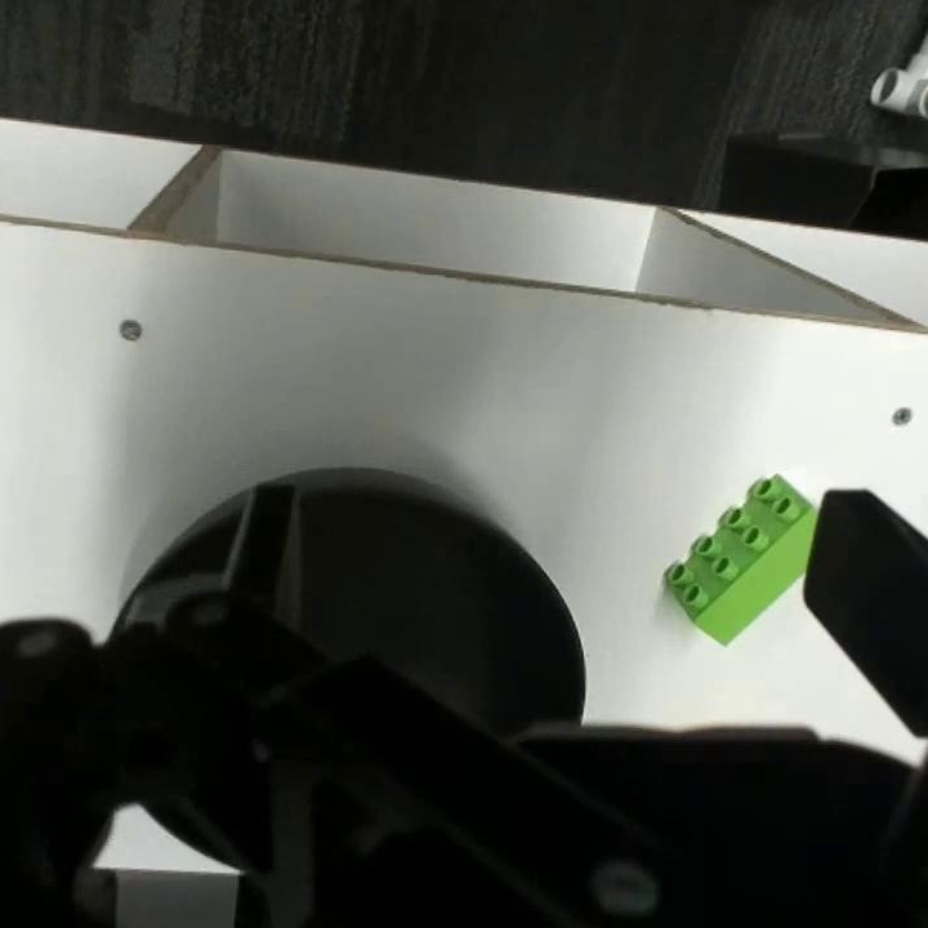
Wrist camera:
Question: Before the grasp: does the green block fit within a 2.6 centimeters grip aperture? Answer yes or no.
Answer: No

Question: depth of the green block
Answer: 42.0 centimeters

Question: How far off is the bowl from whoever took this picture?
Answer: 35.1 centimeters

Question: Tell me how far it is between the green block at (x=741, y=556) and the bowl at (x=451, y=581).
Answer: 15.1 centimeters

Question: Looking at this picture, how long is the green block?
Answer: 7.2 centimeters

